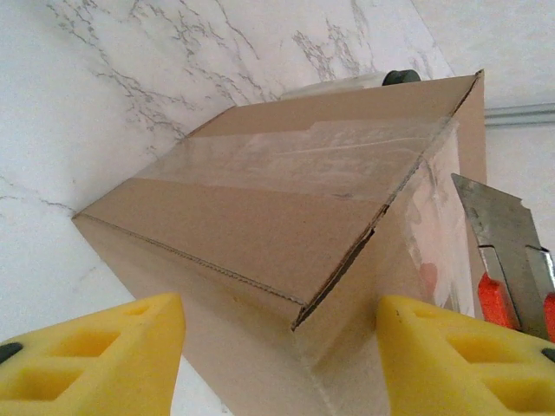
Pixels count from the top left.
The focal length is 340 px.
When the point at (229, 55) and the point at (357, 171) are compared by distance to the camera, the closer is the point at (357, 171).
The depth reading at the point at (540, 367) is 5.8 centimetres.
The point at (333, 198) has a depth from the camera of 10.3 centimetres.
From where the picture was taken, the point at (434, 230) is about 11.3 centimetres away.
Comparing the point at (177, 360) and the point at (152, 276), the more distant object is the point at (152, 276).
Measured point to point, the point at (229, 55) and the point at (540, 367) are 24.7 centimetres apart.
